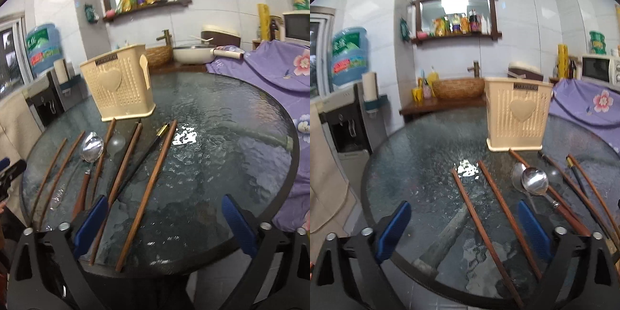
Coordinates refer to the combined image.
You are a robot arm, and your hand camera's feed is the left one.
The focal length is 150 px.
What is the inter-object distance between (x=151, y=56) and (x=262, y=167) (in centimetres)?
88.8

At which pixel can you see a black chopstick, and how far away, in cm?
(155, 141), 23.6 cm

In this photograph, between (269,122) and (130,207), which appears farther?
(269,122)

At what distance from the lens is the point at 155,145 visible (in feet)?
0.769

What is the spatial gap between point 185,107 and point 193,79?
0.264 m

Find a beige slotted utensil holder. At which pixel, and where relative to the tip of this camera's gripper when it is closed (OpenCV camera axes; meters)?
[119, 88], offset (-0.085, -0.174, 0.151)

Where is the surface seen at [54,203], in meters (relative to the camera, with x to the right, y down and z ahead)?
(-0.158, 0.075, 0.181)

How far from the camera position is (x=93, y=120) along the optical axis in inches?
14.57

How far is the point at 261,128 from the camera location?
0.213 metres

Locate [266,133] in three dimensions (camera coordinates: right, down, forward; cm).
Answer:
(19.3, -3.8, 20.1)

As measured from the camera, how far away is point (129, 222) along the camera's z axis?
0.145m

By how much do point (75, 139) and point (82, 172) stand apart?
135 millimetres

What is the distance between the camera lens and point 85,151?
232mm

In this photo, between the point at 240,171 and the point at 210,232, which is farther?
the point at 240,171

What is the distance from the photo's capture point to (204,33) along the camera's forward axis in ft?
2.387

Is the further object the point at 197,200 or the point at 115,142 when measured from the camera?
the point at 115,142

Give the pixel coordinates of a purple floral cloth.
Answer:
(307, 95)

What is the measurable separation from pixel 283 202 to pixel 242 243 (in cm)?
10.5

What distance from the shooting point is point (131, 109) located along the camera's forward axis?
12.35 inches

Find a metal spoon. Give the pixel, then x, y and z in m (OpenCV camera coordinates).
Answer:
(92, 148), at (-0.103, -0.011, 0.230)

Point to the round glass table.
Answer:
(224, 143)

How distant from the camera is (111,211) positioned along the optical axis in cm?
15.8
